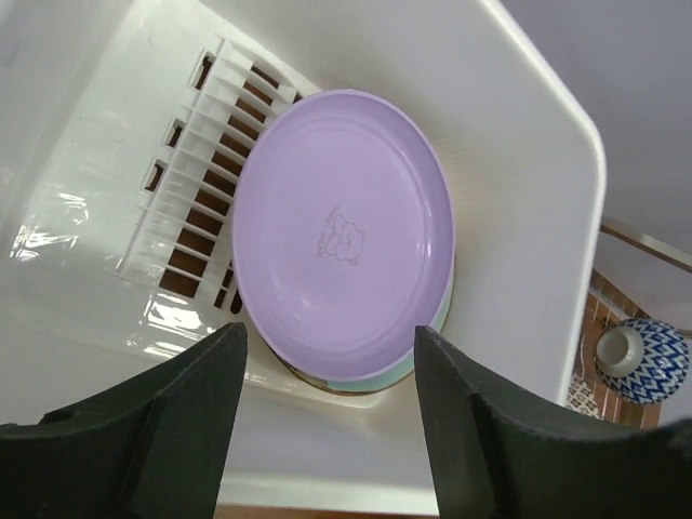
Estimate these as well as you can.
The camera depth at the lavender plate near (341, 233) is 12 inches.
Measured from the camera, the spot at pixel (539, 115) is 12 inches away.
Taking depth into account, the spot at pixel (461, 131) and the spot at pixel (616, 45) are 5 inches apart.
Between the spot at pixel (373, 177) and the lavender plate near (341, 233), the distance is 2 inches.
The distance between the lens and the spot at pixel (616, 45) is 11 inches.
